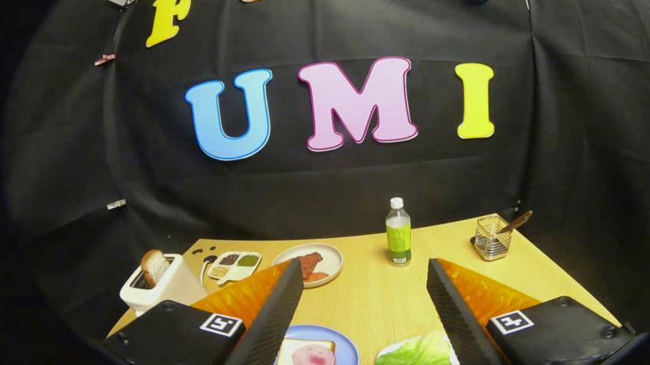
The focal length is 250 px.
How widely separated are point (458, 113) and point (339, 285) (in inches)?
27.67

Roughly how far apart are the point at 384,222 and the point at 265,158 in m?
0.470

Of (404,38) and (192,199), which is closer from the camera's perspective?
(404,38)

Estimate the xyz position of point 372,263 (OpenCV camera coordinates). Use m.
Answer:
(0.120, 0.256, 0.645)

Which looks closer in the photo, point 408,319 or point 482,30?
point 408,319

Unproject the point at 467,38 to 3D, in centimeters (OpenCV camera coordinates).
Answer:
(47.1, -57.6, 62.9)

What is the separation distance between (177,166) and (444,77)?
3.346 ft

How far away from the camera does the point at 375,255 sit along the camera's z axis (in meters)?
0.678

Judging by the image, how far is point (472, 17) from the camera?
0.595 meters

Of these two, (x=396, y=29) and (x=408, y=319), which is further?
(x=396, y=29)

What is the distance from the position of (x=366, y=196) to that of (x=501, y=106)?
61.8cm

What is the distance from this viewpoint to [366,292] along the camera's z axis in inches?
20.93

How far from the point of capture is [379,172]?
2.602 ft

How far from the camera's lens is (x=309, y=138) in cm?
77.5

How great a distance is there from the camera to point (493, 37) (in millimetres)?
612

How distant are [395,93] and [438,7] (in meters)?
0.431

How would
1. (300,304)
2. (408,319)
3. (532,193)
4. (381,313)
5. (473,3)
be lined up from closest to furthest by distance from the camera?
(408,319)
(381,313)
(300,304)
(473,3)
(532,193)

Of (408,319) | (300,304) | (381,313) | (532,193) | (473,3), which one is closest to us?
(408,319)

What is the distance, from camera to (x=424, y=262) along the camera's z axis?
60.2 centimetres

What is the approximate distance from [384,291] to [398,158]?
0.471m

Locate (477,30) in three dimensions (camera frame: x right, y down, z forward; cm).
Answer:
(51.7, -62.3, 61.3)

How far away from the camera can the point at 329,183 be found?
815mm

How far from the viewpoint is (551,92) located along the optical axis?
58.9 centimetres
